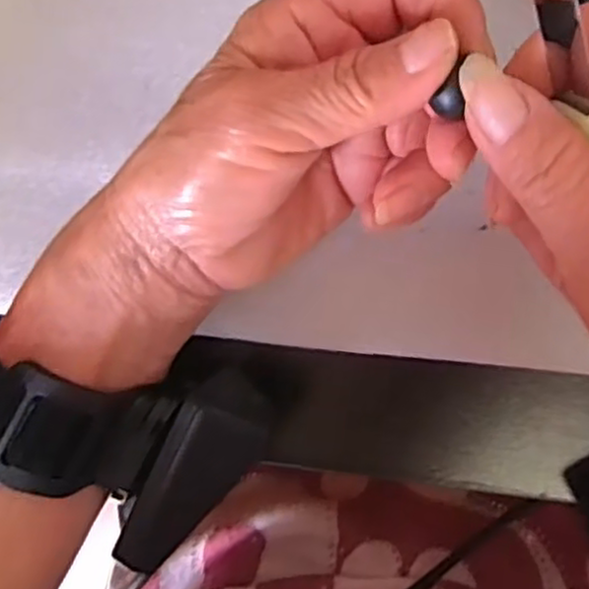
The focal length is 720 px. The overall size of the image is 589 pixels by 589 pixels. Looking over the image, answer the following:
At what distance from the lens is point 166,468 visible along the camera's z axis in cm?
26.9

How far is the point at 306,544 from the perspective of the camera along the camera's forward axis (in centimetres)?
41.1

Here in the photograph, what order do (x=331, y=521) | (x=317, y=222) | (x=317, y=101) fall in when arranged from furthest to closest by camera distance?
1. (x=331, y=521)
2. (x=317, y=222)
3. (x=317, y=101)

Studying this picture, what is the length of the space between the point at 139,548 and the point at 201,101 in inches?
6.78

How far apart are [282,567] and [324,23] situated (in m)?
0.304

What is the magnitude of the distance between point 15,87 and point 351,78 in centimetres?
19.2

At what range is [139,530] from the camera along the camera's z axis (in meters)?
0.282

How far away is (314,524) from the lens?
41.3cm

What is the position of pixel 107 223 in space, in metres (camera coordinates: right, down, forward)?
(-0.059, -0.023, 0.233)

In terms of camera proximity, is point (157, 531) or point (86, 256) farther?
point (157, 531)

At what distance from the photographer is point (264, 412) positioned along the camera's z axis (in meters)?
0.279

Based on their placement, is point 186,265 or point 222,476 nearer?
point 186,265

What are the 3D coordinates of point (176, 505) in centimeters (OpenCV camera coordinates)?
(-4.2, 7.7, 28.0)

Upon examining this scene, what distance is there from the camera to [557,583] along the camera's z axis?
39.0 centimetres

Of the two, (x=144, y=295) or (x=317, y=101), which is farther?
(x=144, y=295)

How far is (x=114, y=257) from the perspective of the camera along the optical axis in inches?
9.29

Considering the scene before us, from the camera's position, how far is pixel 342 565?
0.388 m

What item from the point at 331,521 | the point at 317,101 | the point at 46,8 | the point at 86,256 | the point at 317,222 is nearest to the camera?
the point at 317,101

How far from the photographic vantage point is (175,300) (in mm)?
250

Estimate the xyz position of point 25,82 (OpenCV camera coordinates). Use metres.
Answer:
(-0.118, -0.094, 0.323)

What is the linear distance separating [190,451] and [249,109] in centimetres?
13.2

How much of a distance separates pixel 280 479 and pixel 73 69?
0.918 feet

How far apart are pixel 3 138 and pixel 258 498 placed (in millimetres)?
260
